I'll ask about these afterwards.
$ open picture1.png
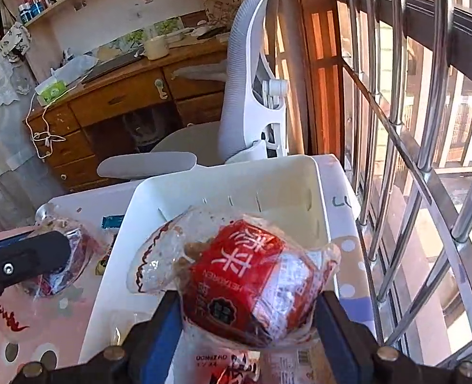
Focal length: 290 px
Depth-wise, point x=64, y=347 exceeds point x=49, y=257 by 20.4 centimetres.
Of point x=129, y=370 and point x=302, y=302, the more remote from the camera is point x=302, y=302.
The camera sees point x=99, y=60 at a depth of 144.6 centimetres.
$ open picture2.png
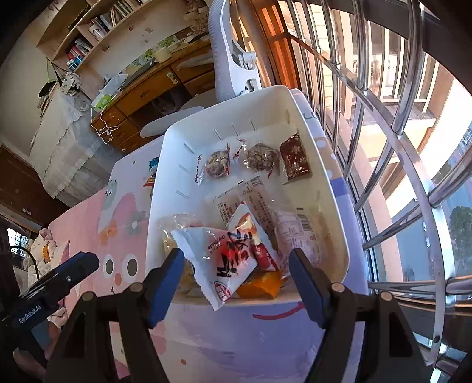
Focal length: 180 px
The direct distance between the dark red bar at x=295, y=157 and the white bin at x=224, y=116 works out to 15.7 centimetres.
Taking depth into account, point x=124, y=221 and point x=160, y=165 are 23.4 centimetres apart.
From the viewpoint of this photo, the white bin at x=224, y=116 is 32.9 centimetres away.
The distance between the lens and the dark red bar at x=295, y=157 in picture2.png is 27.2 centimetres.
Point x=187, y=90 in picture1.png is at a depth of 107.9 centimetres.
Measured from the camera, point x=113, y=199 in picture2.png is 47.4 centimetres away.
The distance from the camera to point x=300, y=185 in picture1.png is 38.4 centimetres.
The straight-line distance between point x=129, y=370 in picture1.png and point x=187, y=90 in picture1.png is 111.8 centimetres.
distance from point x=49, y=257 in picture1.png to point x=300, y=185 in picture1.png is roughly 32.1 centimetres
